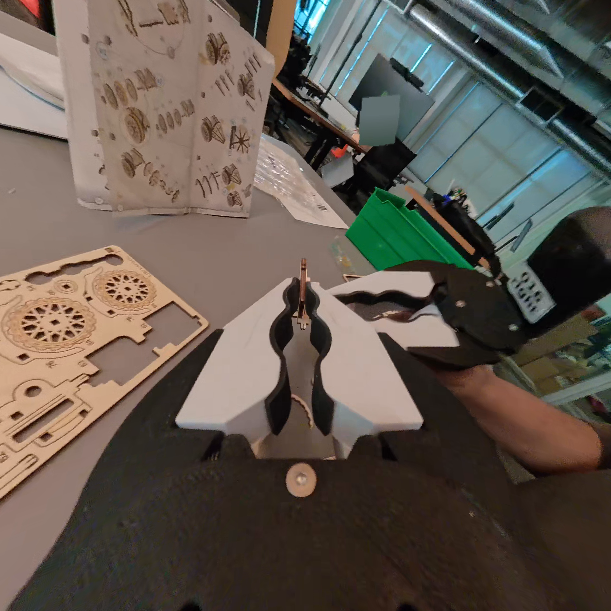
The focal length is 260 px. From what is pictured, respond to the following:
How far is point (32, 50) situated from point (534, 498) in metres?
0.667

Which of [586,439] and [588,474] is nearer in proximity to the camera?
[588,474]

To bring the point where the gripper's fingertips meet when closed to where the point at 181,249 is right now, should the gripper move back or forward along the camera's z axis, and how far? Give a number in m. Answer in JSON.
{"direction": "forward", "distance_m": 0.078}

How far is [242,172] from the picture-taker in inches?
11.72

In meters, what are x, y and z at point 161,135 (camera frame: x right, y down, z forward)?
(-0.117, -0.138, 0.208)

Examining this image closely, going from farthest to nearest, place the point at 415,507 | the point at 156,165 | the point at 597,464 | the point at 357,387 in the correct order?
the point at 597,464 > the point at 156,165 > the point at 357,387 > the point at 415,507

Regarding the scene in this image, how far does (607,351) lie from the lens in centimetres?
360.8

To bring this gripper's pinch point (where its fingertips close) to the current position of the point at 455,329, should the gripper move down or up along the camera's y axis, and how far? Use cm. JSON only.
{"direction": "down", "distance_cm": 3.3}

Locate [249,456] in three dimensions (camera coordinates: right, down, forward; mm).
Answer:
(-12, 34, 57)

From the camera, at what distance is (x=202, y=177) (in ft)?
0.861

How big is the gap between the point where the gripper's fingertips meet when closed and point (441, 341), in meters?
0.108

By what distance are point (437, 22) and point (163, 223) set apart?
7.348 m

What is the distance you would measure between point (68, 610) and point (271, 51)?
0.402 meters

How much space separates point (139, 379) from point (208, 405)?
0.339ft

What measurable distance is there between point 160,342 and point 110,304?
0.125ft

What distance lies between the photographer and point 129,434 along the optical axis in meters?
0.062

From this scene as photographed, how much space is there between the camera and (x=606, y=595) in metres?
0.161

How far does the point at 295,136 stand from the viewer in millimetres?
4333

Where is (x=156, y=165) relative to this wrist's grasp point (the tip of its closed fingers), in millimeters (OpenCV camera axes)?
(-125, -102, 62)

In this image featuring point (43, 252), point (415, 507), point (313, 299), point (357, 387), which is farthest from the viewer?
point (43, 252)

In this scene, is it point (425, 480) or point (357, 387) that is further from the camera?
point (357, 387)

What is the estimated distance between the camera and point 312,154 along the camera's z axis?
293.5cm

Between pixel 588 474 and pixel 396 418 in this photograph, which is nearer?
pixel 396 418

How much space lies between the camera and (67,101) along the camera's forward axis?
16.8 centimetres

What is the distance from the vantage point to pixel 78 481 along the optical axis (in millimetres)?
110

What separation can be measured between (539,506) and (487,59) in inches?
273.68

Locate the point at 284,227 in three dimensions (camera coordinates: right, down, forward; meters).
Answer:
(-0.031, -0.117, 0.382)
